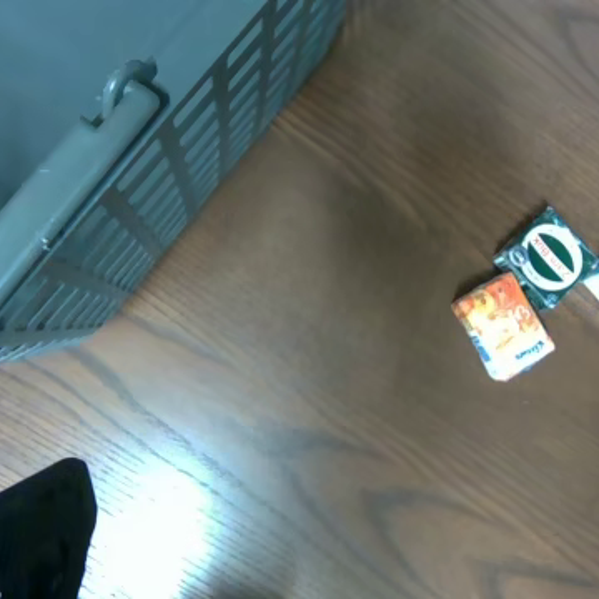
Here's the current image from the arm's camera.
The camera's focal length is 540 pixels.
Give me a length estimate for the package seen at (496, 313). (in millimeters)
76 millimetres.
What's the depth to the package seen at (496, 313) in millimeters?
429 millimetres.
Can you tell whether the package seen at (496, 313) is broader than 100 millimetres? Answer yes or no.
No.
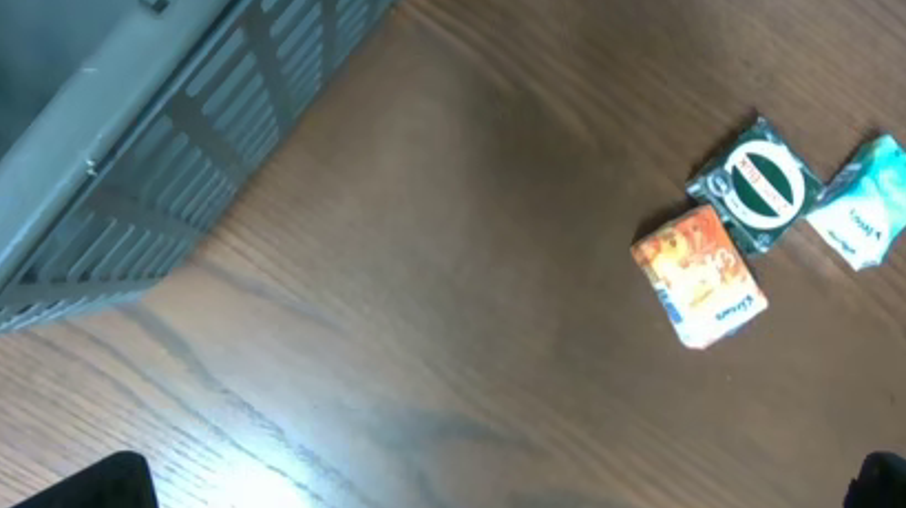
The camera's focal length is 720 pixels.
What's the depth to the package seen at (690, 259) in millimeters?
428 millimetres.
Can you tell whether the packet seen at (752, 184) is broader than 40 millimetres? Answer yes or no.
Yes.
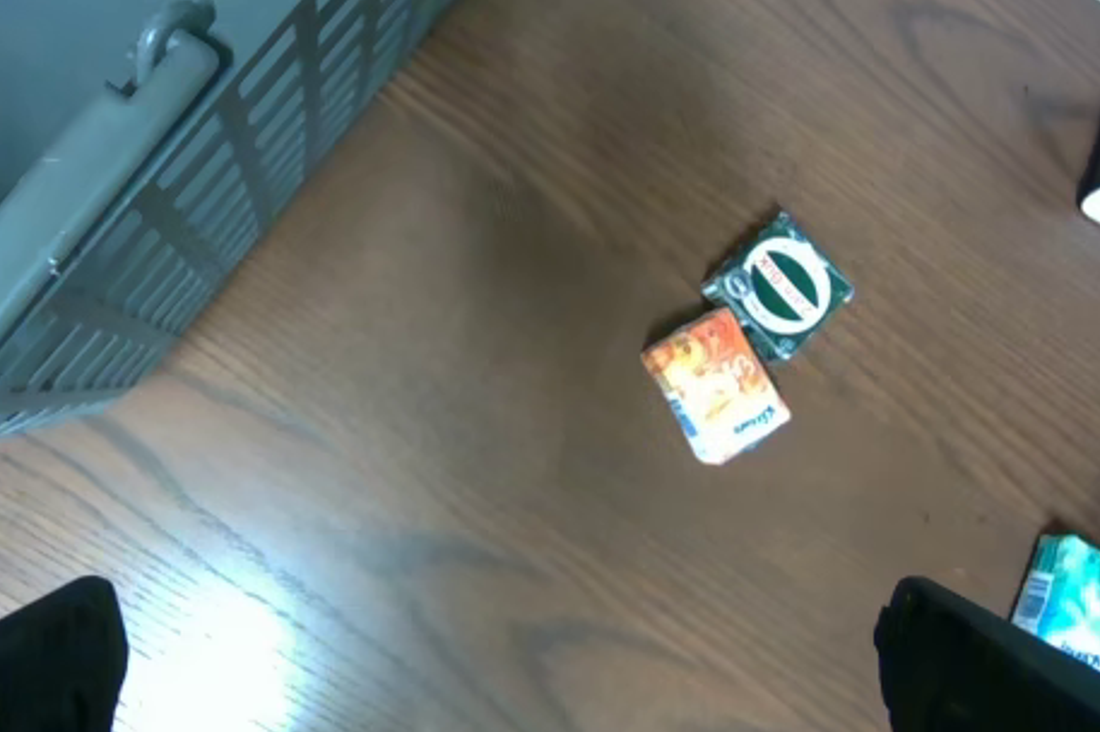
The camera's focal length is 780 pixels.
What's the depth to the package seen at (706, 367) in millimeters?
428 millimetres.
